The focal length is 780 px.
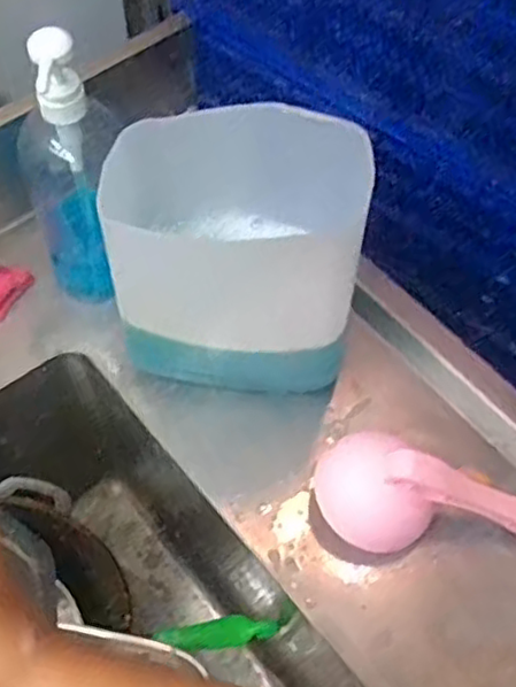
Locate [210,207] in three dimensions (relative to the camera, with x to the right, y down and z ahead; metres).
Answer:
(-0.039, -0.110, 0.644)

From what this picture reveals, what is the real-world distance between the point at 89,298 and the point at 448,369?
32.5 cm

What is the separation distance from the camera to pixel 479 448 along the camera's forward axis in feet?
2.185

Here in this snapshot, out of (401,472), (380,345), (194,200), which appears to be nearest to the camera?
(401,472)

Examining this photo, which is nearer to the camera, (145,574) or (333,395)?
(333,395)

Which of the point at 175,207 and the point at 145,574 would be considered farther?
the point at 145,574

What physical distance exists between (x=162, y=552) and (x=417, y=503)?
39.1 cm

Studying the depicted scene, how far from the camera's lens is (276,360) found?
63.3 cm

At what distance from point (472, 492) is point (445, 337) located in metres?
0.148

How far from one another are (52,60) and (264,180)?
0.181 m

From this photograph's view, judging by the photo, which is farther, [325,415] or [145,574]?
[145,574]

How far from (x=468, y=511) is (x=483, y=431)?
3.43 inches

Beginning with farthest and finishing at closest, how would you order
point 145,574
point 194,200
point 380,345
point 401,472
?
point 145,574
point 380,345
point 194,200
point 401,472

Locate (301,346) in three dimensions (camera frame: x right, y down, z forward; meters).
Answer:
(0.034, 0.003, 0.621)

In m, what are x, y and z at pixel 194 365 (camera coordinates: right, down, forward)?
(-0.052, 0.019, 0.638)

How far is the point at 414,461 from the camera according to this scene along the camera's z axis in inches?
22.56

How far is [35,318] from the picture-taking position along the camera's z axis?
2.318ft

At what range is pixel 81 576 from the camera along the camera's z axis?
76.9 cm

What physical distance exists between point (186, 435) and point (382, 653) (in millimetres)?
232

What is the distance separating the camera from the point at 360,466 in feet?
1.889

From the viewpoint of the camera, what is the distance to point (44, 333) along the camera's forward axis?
0.704m

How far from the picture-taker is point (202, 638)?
715 millimetres

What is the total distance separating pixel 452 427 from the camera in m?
0.680
